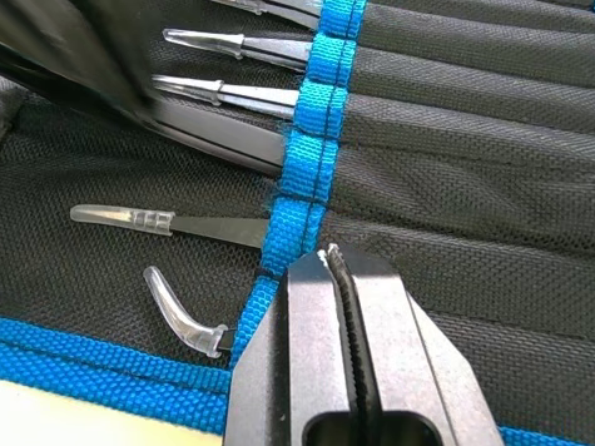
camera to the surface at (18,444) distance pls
about 98 millimetres
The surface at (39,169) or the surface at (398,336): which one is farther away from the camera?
the surface at (39,169)
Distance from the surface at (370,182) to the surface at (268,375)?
about 71 millimetres
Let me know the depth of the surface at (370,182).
about 124 millimetres
